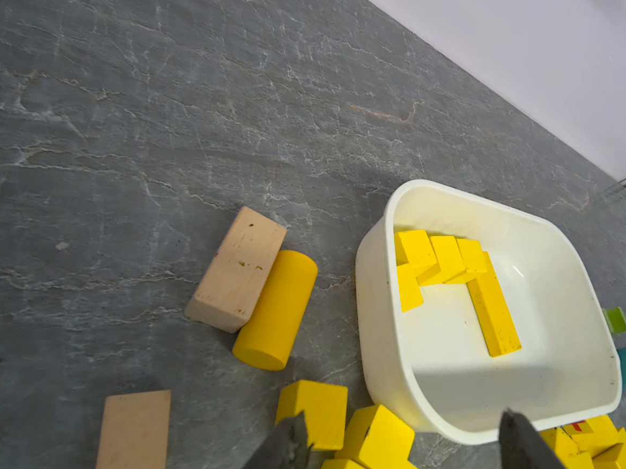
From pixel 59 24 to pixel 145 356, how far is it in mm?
202

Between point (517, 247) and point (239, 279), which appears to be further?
point (517, 247)

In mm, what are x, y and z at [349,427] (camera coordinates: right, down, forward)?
(23, 110, 221)

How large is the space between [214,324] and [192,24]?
0.739 feet

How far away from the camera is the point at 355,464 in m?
0.192

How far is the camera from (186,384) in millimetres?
207

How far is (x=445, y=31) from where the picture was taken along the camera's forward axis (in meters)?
0.496

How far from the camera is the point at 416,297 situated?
255mm

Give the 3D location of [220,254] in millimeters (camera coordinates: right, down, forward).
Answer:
(-47, 10, 212)

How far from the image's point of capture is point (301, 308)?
0.730ft

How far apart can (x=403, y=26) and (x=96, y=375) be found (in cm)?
48.7

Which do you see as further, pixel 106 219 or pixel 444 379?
pixel 444 379

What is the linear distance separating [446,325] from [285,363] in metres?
0.152

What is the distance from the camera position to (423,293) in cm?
29.7

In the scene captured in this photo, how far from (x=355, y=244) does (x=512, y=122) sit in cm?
41.0

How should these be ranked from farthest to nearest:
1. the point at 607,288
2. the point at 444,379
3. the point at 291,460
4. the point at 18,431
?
the point at 607,288 → the point at 444,379 → the point at 18,431 → the point at 291,460

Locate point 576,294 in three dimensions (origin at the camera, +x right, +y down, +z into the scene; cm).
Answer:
(26.5, 5.8, 31.8)

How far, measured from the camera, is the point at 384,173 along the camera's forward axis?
34.0cm

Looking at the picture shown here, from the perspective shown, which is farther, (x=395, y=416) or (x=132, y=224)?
(x=132, y=224)

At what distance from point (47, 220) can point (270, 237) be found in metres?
0.106

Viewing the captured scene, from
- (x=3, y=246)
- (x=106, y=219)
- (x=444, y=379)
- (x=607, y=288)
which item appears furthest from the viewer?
(x=607, y=288)

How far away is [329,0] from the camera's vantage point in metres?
0.418

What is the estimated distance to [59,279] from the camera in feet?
0.681
